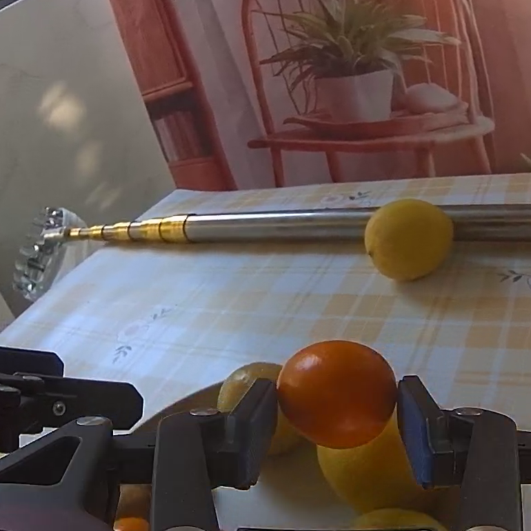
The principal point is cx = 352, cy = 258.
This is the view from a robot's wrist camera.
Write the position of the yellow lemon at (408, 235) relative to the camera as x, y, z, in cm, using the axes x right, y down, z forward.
(4.6, -2.1, 33.7)

